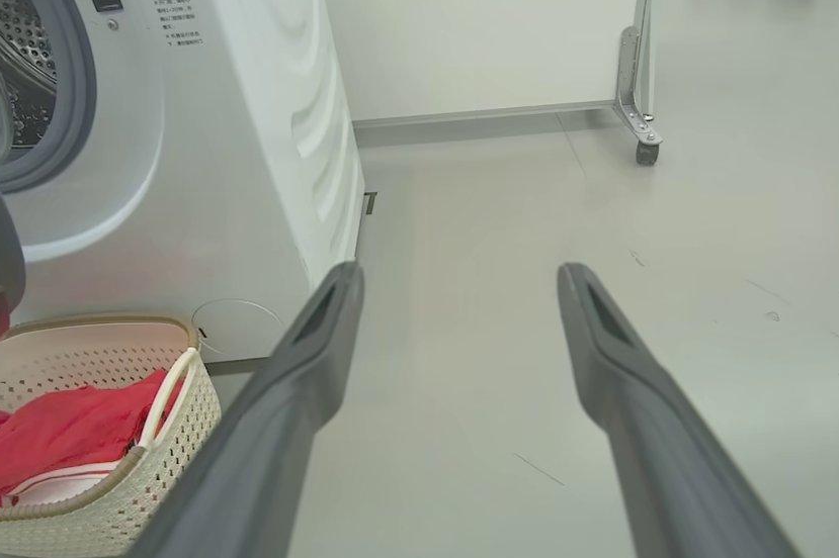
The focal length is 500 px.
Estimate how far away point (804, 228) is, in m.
0.750
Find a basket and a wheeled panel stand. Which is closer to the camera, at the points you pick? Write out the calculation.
Basket: at (101, 352), depth ≈ 59.7 cm
Wheeled panel stand: at (637, 117), depth ≈ 102.9 cm
Compare the depths: 59.7 < 102.9
Answer: basket
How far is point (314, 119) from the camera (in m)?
0.693
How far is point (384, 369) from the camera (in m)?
0.672
